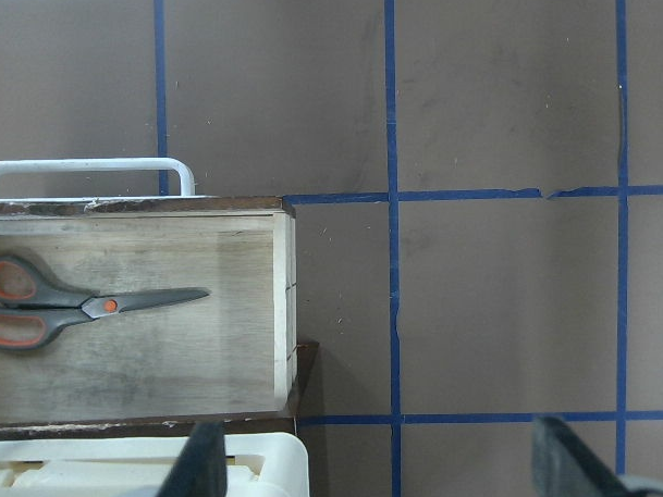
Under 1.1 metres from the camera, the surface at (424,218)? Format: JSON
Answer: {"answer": true}
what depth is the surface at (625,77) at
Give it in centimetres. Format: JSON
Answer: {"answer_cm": 51.8}
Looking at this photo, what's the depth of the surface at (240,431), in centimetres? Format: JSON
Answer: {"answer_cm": 33.4}
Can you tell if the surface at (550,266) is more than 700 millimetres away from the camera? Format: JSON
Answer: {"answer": false}
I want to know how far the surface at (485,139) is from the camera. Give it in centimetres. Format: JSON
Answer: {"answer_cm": 52.6}
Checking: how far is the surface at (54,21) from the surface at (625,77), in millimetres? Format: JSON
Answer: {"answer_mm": 601}
